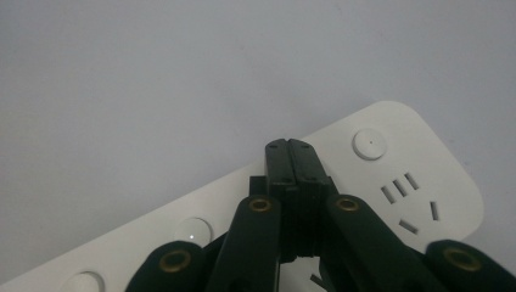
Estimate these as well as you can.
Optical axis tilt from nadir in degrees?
22°
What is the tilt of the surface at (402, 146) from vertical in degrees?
88°
